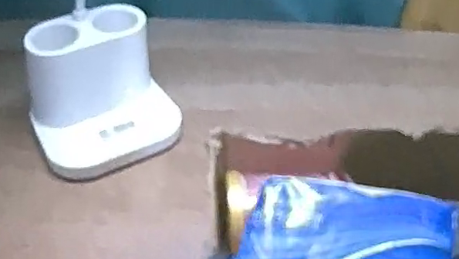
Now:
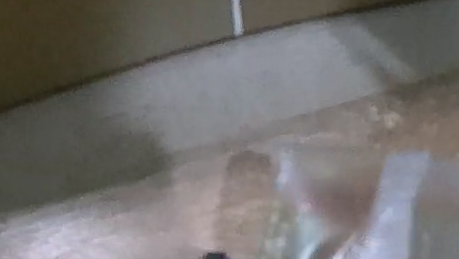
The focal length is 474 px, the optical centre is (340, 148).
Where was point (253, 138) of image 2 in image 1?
out of view
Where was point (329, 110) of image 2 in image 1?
out of view
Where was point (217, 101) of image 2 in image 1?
out of view
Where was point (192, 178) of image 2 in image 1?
out of view
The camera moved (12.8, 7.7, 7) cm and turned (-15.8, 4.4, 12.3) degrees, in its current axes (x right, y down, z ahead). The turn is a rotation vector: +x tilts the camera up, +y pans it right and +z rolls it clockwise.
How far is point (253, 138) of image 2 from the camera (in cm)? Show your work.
Same point in image 1: out of view, so can't triangulate
Depth ~ 15.7 cm
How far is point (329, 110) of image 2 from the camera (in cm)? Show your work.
Same point in image 1: out of view, so can't triangulate
Depth ~ 16.6 cm
